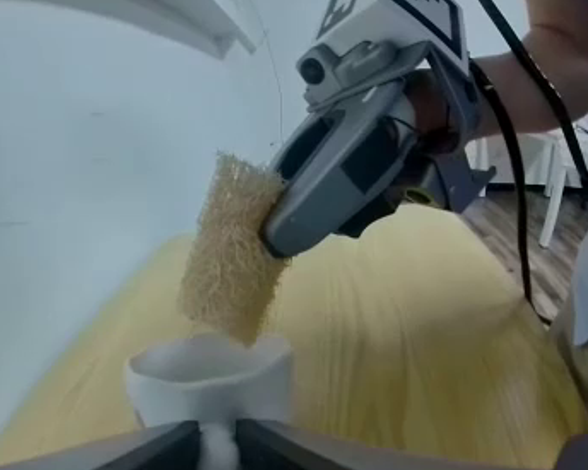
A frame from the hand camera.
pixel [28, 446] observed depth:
5 inches.
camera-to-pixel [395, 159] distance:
5 inches.
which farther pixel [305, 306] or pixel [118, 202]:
Pixel [118, 202].
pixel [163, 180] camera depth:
25 inches.
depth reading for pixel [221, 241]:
5 inches.
